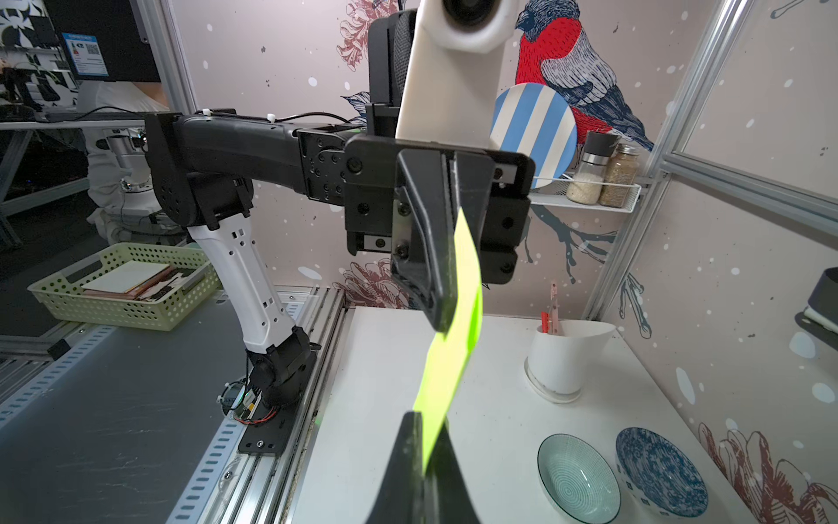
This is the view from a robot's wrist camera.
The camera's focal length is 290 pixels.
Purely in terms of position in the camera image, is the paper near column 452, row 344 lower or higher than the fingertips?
higher
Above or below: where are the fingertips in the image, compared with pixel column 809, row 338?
below
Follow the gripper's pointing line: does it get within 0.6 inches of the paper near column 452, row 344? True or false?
false
